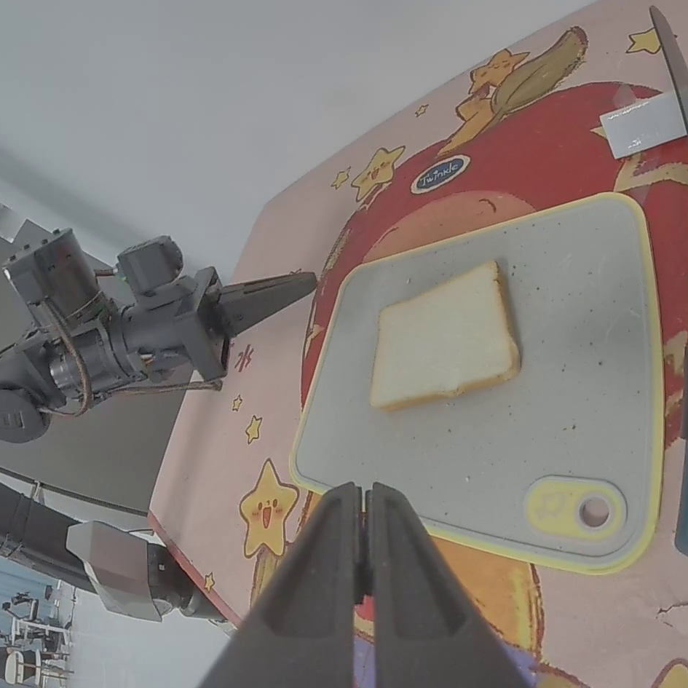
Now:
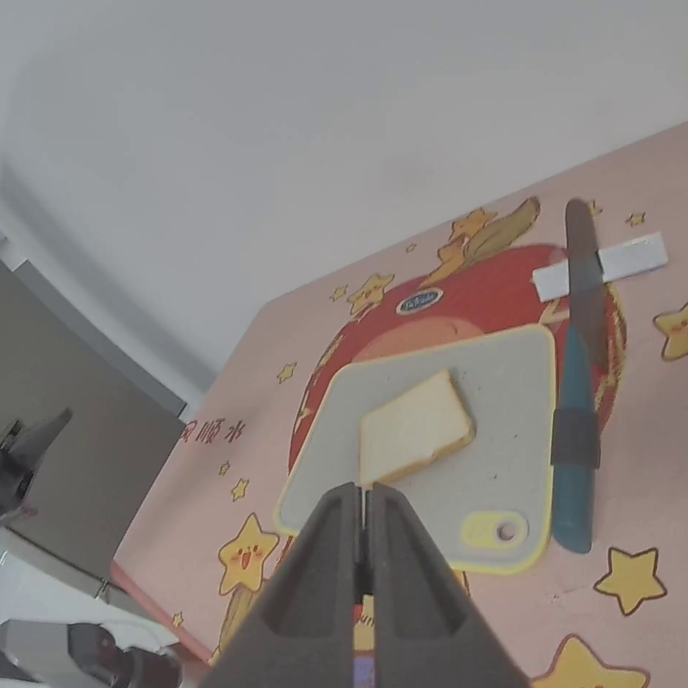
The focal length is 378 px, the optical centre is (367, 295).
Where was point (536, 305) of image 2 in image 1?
[607, 165]
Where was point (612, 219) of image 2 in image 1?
out of view
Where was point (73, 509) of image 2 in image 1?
[112, 456]
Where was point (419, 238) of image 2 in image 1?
[431, 97]
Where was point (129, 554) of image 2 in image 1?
[161, 505]
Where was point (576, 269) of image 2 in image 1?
[686, 99]
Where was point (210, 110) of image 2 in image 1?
out of view
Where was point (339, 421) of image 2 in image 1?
[353, 342]
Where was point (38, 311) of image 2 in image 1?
hidden
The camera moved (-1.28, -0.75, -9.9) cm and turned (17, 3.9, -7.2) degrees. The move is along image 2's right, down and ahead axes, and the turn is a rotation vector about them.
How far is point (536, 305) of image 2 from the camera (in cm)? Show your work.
Match in image 1: (607, 165)
Lens distortion: too large to triangulate
Depth by eye ≈ 33.0 cm
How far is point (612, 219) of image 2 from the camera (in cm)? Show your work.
Match in image 1: out of view, so can't triangulate
Depth by eye ≈ 34.0 cm
